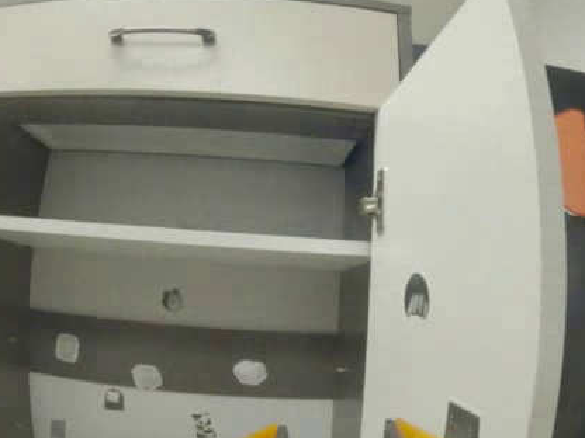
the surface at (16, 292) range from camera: 0.58 m
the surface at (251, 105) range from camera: 0.43 m
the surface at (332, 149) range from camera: 0.59 m
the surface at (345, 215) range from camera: 0.63 m
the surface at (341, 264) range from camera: 0.52 m
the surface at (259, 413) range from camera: 0.62 m
